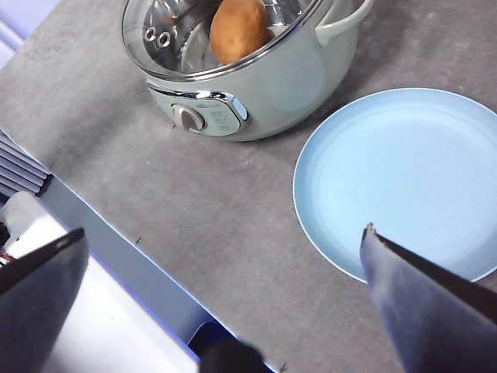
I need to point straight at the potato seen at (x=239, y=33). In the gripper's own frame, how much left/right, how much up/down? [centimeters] You'd move 1.5 cm to the right and 5.0 cm up.
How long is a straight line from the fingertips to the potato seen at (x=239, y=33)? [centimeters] 33.4 cm away.
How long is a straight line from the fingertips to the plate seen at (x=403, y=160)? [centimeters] 30.4 cm away.
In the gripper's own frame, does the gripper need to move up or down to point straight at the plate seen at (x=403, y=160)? In the end effector's frame, pointing straight at the plate seen at (x=403, y=160) requires the gripper to move down.
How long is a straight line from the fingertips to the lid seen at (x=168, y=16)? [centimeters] 41.1 cm away.
